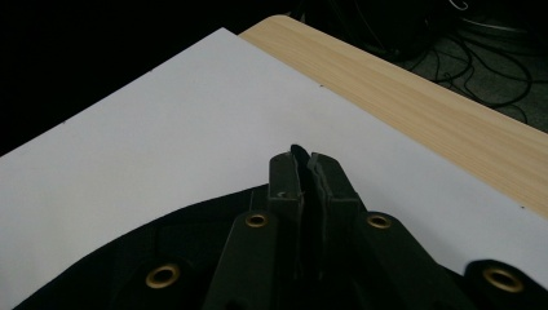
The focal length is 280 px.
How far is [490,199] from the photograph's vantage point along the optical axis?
0.672 ft

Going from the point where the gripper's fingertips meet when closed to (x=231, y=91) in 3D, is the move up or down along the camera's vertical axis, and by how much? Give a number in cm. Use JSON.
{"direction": "up", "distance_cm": 8.1}

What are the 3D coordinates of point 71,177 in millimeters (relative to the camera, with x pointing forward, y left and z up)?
(292, 212, -24)

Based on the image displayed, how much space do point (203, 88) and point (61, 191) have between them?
0.185 m

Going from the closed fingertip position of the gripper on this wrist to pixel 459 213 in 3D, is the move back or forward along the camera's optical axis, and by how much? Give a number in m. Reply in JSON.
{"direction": "forward", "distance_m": 0.090}

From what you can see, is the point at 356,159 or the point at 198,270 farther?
the point at 356,159

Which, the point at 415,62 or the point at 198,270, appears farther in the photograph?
the point at 415,62

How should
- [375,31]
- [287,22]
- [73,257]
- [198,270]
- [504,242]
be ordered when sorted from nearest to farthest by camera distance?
[198,270] < [504,242] < [73,257] < [287,22] < [375,31]

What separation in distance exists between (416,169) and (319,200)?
0.176 meters

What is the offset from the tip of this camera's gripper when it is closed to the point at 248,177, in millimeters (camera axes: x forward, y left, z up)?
(140, 31, -14)

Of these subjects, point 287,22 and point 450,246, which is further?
point 287,22

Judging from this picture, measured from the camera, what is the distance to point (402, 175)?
227 mm

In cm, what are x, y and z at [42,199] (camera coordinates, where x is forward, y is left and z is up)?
(28.2, 23.4, -4.5)

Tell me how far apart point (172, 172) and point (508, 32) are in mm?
1643

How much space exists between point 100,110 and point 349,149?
12.15 inches

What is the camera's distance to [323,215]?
8.0 centimetres

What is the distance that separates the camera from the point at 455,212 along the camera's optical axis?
8.00 inches

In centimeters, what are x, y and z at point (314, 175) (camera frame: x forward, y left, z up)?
(9.6, -1.4, -0.7)

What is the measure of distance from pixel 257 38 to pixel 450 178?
1.067ft

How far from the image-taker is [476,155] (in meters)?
0.250

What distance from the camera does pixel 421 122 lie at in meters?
0.281

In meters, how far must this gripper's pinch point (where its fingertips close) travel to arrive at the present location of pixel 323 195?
0.031

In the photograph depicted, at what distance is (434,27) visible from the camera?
49.73 inches

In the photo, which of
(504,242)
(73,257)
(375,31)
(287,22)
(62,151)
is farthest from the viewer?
(375,31)

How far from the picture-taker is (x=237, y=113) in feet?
0.998

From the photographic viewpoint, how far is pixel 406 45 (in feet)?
4.079

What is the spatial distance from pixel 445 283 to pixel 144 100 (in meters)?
0.367
